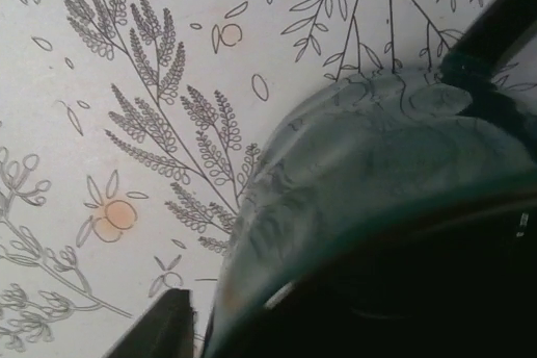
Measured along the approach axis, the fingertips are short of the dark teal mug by 3.6 cm.
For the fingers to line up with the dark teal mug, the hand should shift 6.0 cm right.
